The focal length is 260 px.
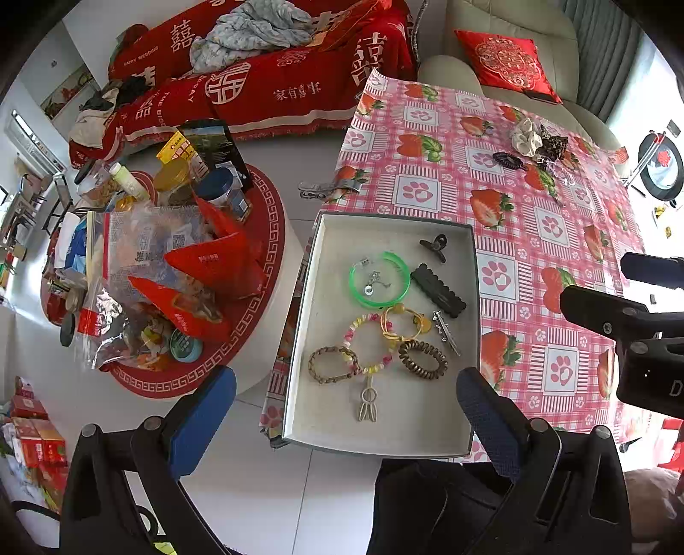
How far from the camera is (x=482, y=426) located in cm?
8.1

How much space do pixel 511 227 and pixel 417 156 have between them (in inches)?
7.98

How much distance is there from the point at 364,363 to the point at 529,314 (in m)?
0.242

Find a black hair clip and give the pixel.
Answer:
[438, 290]

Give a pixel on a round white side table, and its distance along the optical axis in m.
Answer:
(274,239), 0.613 m

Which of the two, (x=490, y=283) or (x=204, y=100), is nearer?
(x=490, y=283)

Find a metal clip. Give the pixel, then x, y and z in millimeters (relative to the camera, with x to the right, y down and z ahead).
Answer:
[325,188], at (-33, -172, 415)

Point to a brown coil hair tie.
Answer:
[422,360]

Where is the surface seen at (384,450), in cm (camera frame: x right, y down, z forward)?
(4.5, 18.1, 26.0)

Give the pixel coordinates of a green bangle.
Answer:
(378, 280)

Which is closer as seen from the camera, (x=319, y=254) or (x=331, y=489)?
(x=319, y=254)

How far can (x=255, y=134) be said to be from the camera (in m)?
1.155

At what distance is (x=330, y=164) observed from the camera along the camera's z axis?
1112 millimetres

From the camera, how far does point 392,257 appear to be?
13.12 inches

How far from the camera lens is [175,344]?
1.664ft

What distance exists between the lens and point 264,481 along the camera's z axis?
72.8 cm

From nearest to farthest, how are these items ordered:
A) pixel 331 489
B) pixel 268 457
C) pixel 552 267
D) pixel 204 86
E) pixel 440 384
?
pixel 440 384 → pixel 552 267 → pixel 331 489 → pixel 268 457 → pixel 204 86

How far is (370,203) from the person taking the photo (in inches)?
15.30

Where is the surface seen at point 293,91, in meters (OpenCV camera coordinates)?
(-0.229, -0.899, 0.915)

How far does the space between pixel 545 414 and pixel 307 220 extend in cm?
99.1

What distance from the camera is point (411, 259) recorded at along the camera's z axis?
0.341 metres

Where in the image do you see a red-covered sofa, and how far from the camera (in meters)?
(265, 86), 0.893 meters

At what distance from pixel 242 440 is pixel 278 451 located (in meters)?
0.142
